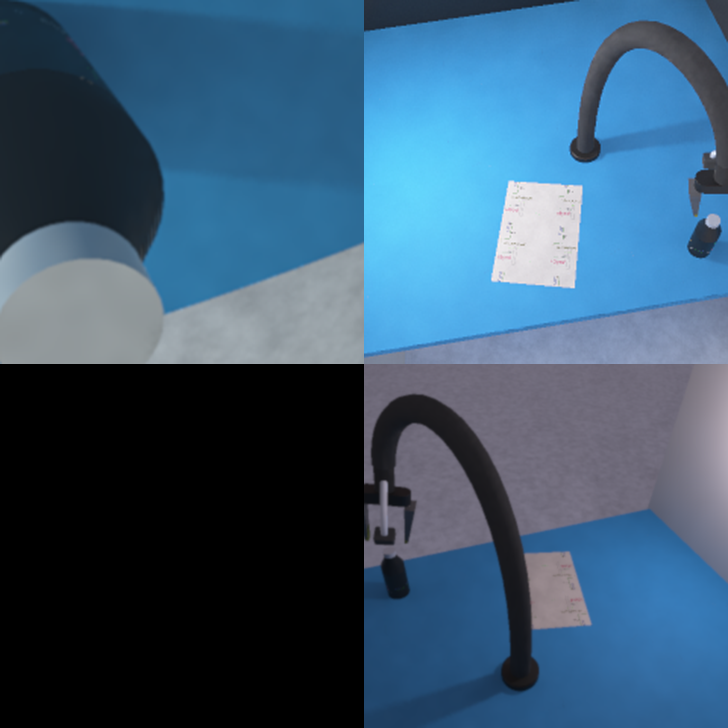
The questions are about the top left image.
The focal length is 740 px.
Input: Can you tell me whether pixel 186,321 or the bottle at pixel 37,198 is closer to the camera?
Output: That's the bottle at pixel 37,198.
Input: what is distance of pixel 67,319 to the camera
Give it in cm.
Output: Roughly 12.3cm from the viewpoint.
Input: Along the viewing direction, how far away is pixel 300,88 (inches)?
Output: Pixel 300,88 sits about 11.7in away.
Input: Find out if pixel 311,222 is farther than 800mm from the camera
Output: no
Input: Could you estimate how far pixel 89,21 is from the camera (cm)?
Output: Maybe 25.9cm.
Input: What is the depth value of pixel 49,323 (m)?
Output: Its depth is about 0.122m.
